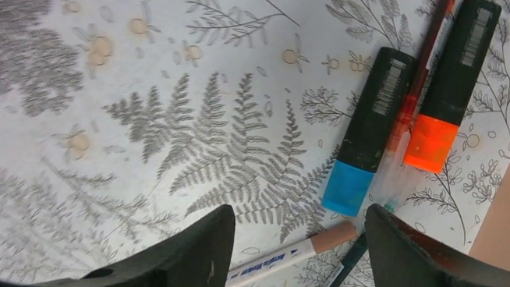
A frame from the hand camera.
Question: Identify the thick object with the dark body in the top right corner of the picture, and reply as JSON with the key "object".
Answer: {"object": "marker"}

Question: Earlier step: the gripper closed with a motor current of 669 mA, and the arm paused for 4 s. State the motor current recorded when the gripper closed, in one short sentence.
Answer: The motor current was 669 mA.

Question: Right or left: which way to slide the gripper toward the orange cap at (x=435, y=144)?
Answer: right

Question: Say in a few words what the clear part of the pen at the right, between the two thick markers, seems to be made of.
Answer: Clear plastic

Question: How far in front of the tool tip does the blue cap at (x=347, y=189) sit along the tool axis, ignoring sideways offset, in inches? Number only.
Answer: 1.8

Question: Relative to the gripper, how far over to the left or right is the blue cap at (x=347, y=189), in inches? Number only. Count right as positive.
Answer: +1.2

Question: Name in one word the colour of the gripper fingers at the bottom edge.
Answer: Black

